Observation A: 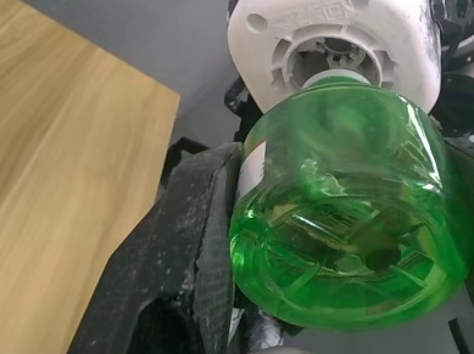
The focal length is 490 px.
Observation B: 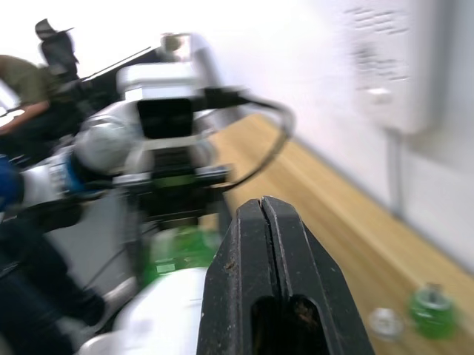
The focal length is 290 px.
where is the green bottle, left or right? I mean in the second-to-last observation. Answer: right
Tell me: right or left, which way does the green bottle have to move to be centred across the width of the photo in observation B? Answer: left
